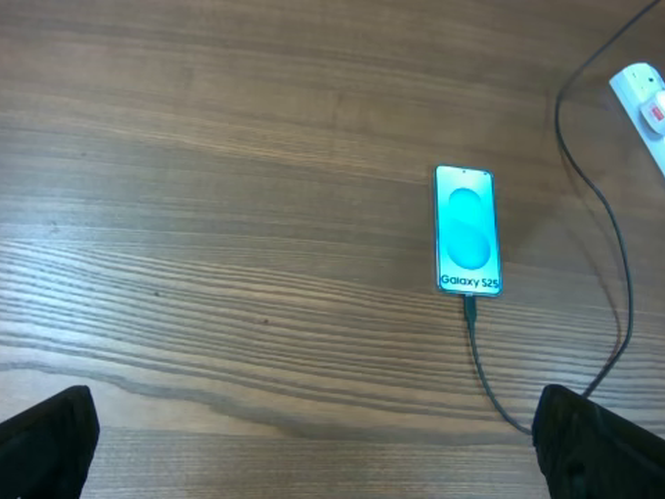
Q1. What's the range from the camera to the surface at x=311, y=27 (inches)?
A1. 21.3in

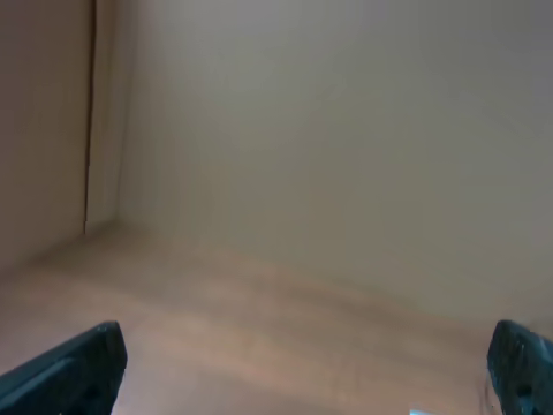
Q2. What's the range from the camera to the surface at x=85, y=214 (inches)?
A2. 35.2in

